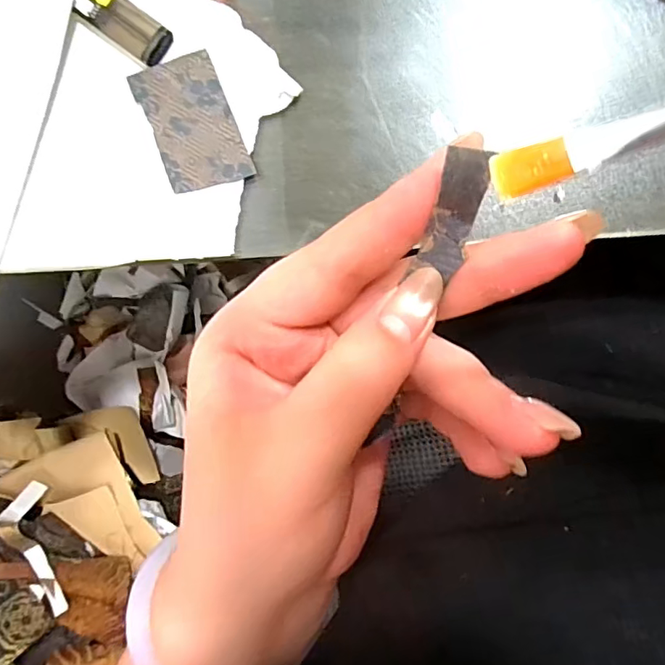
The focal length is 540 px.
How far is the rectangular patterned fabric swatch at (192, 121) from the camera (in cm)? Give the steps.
Edge pixels: (165, 63), (217, 185)
Physical span ≈ 7.3 cm
Apparent span = √((217 - 165)² + (185 - 63)²) = 133 px
Depth = focal length × physical span / apparent span = 540 × 7.3 / 133 = 29.6 cm
